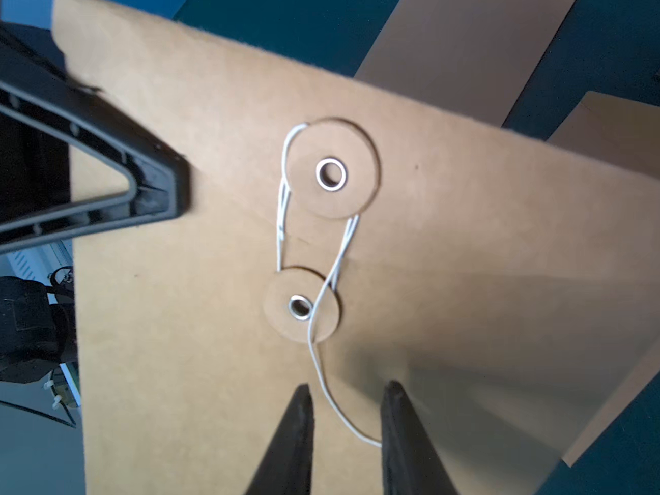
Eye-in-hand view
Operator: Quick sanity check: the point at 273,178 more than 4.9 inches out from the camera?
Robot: no
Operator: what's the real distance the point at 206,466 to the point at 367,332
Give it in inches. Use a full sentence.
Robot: Measured point to point, the point at 206,466 and the point at 367,332 are 3.8 inches apart.
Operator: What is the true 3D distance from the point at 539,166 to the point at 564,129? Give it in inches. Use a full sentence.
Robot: From the point at 539,166 to the point at 564,129 it is 11.7 inches.
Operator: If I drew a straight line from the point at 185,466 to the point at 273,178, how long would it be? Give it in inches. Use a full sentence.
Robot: Going straight from the point at 185,466 to the point at 273,178 covers 5.0 inches.
